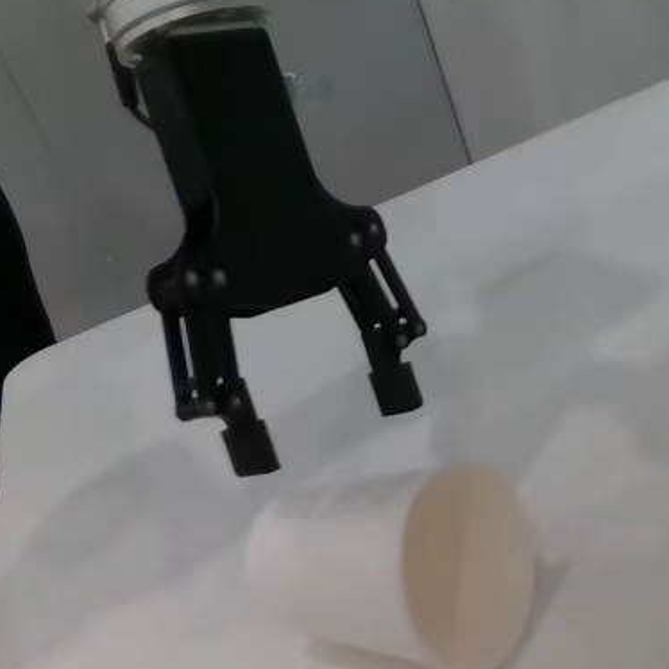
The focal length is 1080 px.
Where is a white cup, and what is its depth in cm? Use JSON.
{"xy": [412, 567], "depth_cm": 34.3}
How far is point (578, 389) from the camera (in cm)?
50.7
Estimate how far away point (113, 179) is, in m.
1.958
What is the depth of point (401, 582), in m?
0.338
